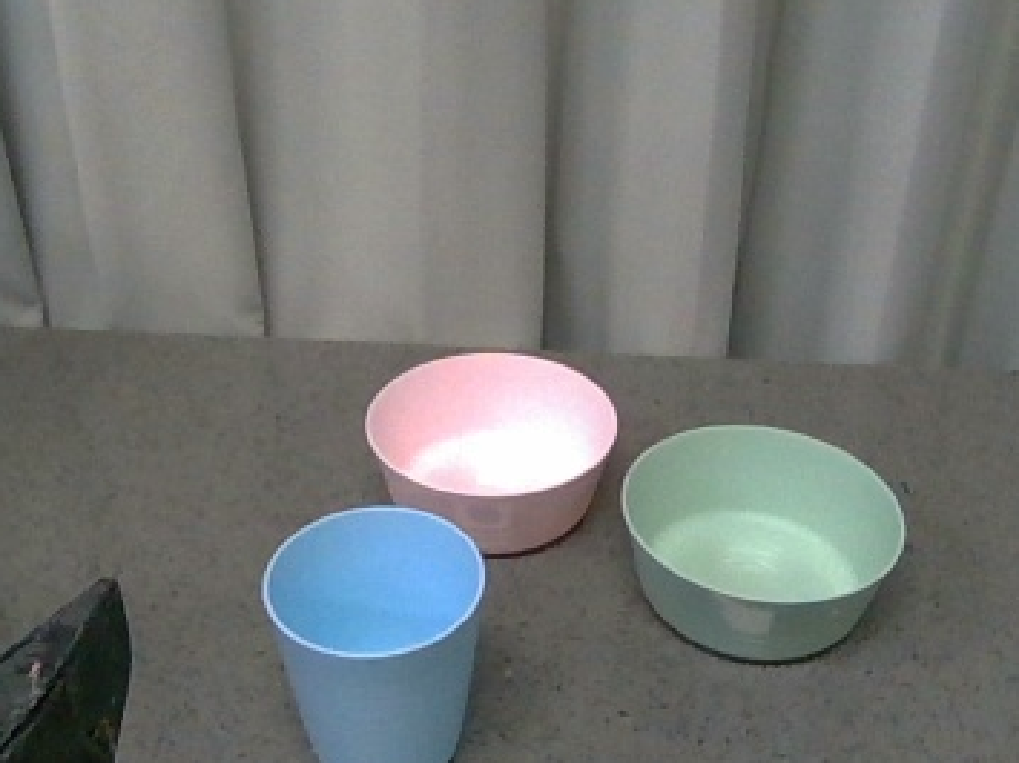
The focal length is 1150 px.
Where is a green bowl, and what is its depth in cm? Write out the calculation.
Position in the image: (770, 540)
Edges: (632, 543), (902, 543)
Size in the image = 902 - 632 = 270 px
True size ~ 11.6 cm
Depth = focal length * true size / size in the image = 1150 * 11.6 / 270 = 49.4 cm
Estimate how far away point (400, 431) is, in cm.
57.8
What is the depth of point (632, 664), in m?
0.476
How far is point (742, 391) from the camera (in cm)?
66.5
